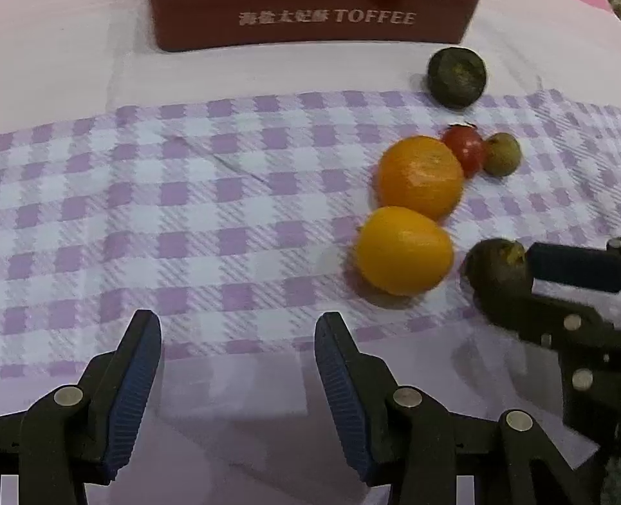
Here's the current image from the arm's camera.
1. please estimate depth for the spot at column 137, row 173
Use millimetres.
173 mm or so.
2. please estimate depth for the spot at column 428, row 16
Use millimetres.
237 mm or so.
3. please estimate depth for the spot at column 403, row 295
Use millimetres.
160 mm or so.
4. please estimate depth for the spot at column 109, row 225
Use millimetres.
160 mm or so.
5. please estimate depth for the spot at column 147, row 113
Use millimetres.
189 mm or so.
6. please estimate depth for the spot at column 309, row 24
Use millimetres.
222 mm or so.
7. Estimate the camera's range to the spot at column 466, row 158. Use millimetres.
189 mm or so.
